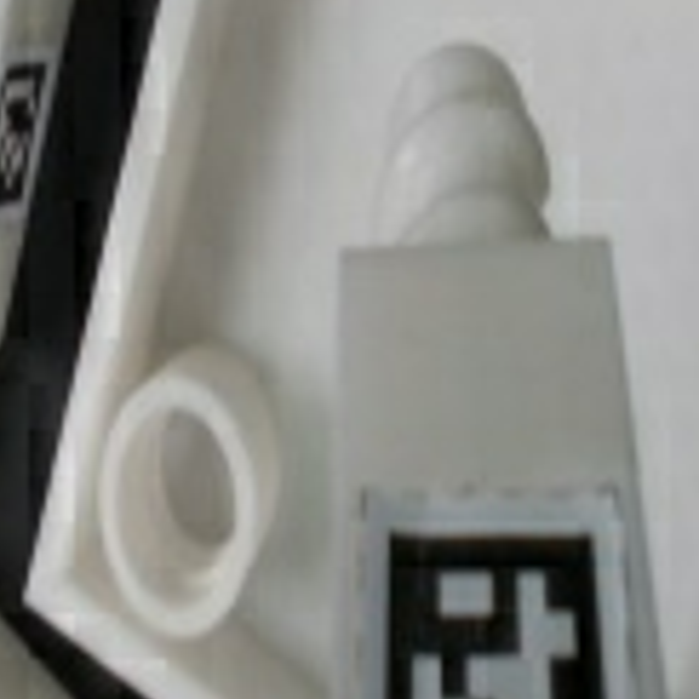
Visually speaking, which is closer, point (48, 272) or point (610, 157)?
point (610, 157)

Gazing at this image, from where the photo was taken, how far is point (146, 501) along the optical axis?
21.5cm

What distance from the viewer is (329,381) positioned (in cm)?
22.3

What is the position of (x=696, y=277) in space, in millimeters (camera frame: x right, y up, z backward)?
(82, 10, -209)

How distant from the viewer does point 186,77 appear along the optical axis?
196 mm

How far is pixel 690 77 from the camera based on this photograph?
0.20 meters

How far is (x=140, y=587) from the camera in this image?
0.666 ft

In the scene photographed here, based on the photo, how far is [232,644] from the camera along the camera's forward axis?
223 mm

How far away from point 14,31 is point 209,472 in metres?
0.07

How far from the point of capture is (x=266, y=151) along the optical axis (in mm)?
219

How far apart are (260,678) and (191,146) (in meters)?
0.07

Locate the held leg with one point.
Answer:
[489,449]

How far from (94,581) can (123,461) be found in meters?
0.02

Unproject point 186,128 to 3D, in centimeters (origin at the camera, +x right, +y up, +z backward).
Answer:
(-3.6, 2.7, -20.7)

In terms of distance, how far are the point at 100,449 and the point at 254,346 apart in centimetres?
3.9

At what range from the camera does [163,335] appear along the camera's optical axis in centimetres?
22.5
